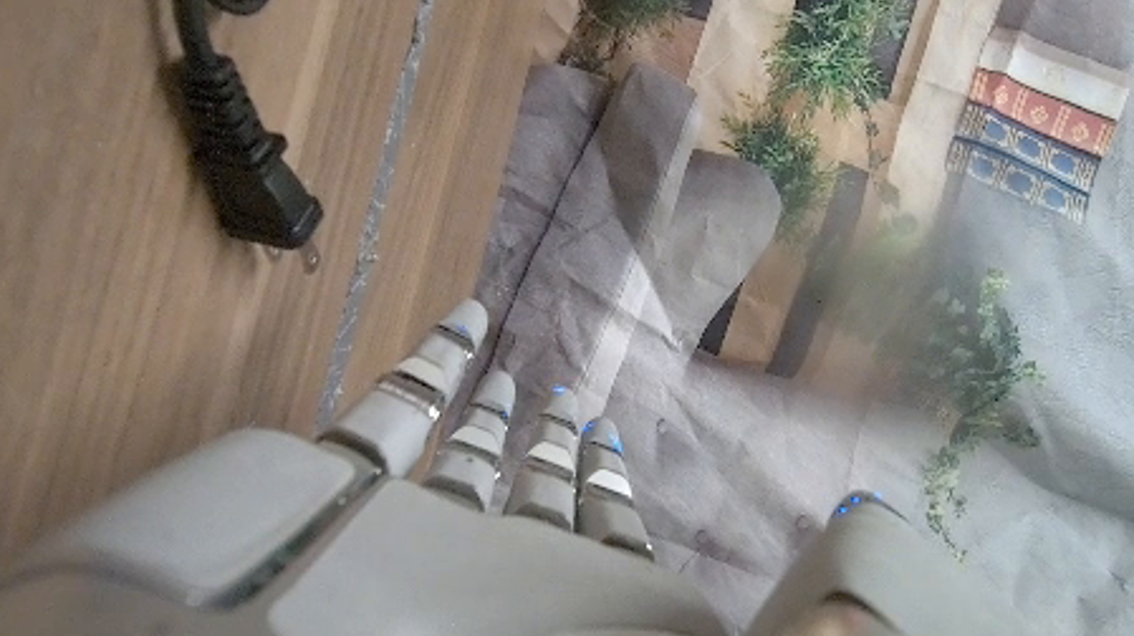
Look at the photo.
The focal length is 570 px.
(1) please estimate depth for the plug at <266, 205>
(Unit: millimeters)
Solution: The plug at <266, 205> sits about 159 mm away.
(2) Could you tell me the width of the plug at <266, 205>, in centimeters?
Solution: It's about 2.3 cm across.
